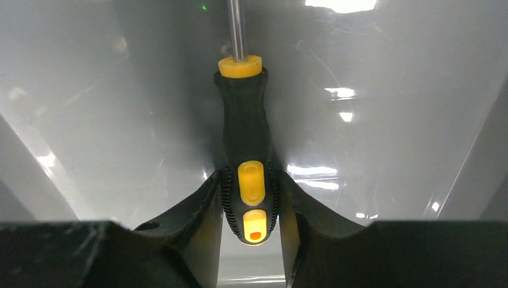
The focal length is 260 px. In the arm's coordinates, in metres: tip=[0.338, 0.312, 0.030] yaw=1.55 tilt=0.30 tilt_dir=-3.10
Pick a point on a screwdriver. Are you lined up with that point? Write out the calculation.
Screwdriver: pixel (249, 180)
Where the gripper would land: (252, 175)
Gap right in the picture ≈ 0.000 m
Gap up in the picture ≈ 0.021 m
Picture right, in the arm's axes = (cos(yaw), sin(yaw)) = (cos(1.55), sin(1.55)) = (0.021, 1.000)
Picture up, in the arm's axes = (-sin(yaw), cos(yaw)) = (-1.000, 0.021)
Move = gap right · picture right + gap up · picture up = 0.000 · (0.021, 1.000) + 0.021 · (-1.000, 0.021) = (-0.021, 0.000) m
New position = tip + move = (0.338, 0.312) + (-0.021, 0.000) = (0.317, 0.312) m
Length of the move = √((-0.021)² + 0.000²) = 0.021 m
Lined up (within 0.02 m)? 0.021 ≥ 0.02, so no
